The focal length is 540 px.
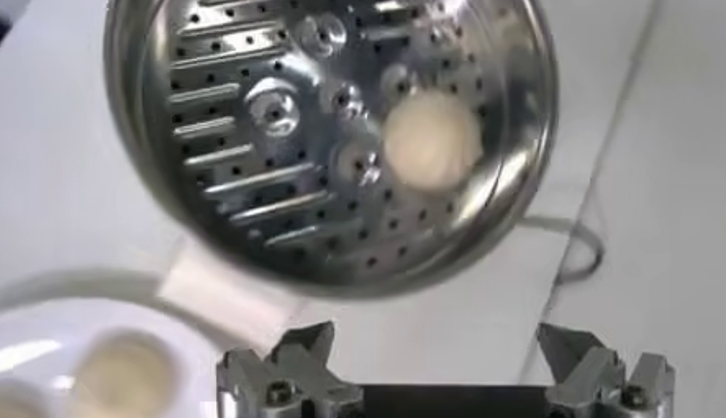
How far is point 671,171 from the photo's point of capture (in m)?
0.64

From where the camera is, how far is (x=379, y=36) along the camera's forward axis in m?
0.43

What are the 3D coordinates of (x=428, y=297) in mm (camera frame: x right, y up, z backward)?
(70, -93, -562)

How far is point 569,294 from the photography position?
1.952 feet

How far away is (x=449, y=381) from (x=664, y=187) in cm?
36.2

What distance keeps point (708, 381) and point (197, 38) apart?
675mm

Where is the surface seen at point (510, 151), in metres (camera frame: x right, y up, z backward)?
(0.106, 0.041, -0.376)

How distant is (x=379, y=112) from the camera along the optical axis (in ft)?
1.38

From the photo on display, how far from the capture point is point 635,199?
62.7 centimetres

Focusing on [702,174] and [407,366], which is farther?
[702,174]

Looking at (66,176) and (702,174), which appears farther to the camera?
(702,174)

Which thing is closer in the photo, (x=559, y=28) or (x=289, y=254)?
(x=289, y=254)

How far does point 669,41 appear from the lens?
2.161ft

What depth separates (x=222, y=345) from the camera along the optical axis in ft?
1.64

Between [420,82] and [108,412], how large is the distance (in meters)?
0.39

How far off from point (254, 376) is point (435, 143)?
254 mm

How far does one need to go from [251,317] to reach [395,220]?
134 millimetres

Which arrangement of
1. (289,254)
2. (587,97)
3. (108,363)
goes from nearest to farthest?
(289,254)
(108,363)
(587,97)

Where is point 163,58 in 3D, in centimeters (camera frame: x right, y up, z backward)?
(-13.9, 10.6, -39.0)

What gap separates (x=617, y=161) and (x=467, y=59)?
298 mm

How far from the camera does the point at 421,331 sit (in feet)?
1.82

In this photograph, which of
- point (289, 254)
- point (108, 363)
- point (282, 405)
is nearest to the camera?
point (282, 405)

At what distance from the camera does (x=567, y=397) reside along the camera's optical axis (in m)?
0.14
